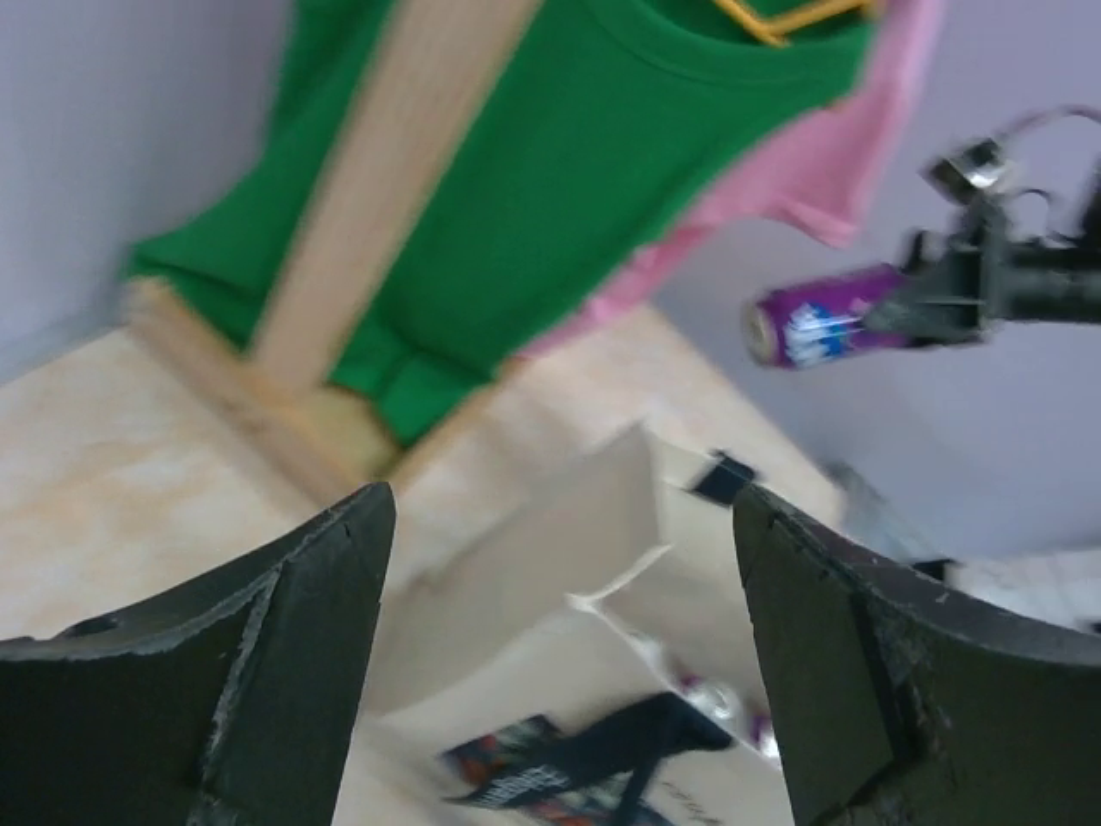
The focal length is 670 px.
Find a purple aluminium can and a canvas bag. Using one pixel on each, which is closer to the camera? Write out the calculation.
Purple aluminium can: at (804, 326), depth ≈ 49.0 cm
Canvas bag: at (506, 637), depth ≈ 34.6 cm
Depths: 34.6 < 49.0
Closer: canvas bag
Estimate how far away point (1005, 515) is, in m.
0.97
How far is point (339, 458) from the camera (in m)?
0.48
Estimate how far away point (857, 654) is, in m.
0.09
